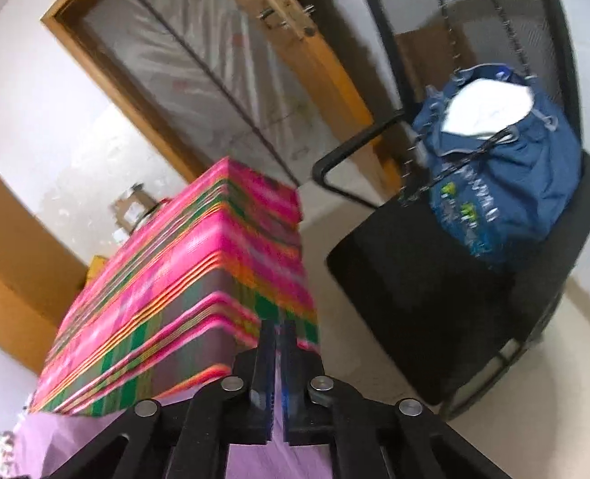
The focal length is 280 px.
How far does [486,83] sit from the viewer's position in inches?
12.65

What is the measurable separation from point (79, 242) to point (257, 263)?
173.0 cm

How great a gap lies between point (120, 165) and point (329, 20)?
1.237 metres

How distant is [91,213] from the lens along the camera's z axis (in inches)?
53.03

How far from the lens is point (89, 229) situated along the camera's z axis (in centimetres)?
139.4

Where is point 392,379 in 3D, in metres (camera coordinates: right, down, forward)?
(0.309, 0.430, 0.758)

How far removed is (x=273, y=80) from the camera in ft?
5.072

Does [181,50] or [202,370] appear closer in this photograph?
[202,370]

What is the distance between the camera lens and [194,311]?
240 mm

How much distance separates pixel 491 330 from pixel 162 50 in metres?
1.878

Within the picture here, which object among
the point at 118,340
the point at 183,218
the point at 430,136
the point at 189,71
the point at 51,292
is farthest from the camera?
the point at 189,71

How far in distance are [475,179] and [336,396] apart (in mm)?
400

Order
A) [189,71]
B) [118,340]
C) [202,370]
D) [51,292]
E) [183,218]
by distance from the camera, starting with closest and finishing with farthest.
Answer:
[202,370], [118,340], [183,218], [51,292], [189,71]

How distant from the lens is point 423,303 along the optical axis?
0.436 metres

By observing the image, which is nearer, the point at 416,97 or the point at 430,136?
the point at 430,136

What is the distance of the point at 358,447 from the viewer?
0.162ft

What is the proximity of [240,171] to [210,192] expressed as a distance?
119 mm

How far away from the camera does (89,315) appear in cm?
47.9

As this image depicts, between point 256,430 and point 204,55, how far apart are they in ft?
5.900

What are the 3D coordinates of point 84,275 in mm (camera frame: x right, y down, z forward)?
(-1365, 216, 1429)

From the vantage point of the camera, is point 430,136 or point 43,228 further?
point 43,228

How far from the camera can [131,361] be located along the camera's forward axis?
246 millimetres

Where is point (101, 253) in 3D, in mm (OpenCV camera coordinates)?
(-1241, 76, 1492)
